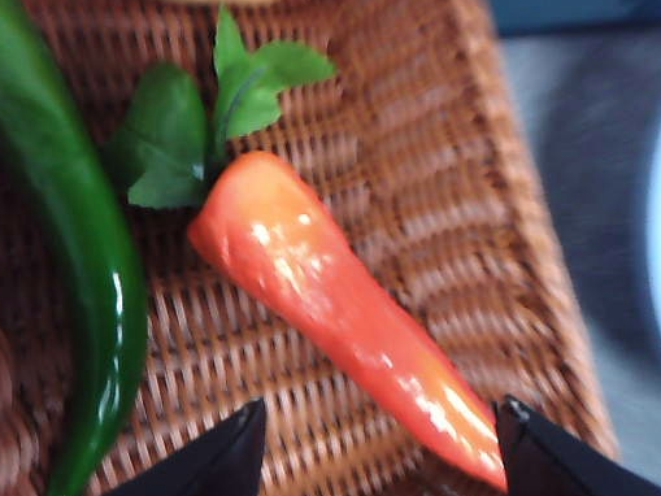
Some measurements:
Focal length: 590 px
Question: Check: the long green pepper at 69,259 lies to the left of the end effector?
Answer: yes

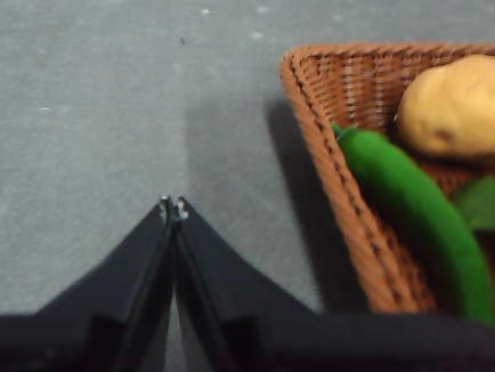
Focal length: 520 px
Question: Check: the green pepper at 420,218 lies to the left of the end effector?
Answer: no

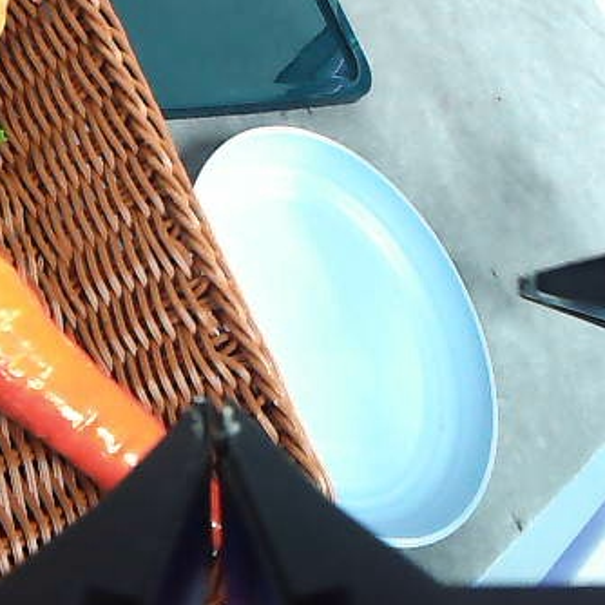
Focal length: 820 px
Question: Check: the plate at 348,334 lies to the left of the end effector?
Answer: no

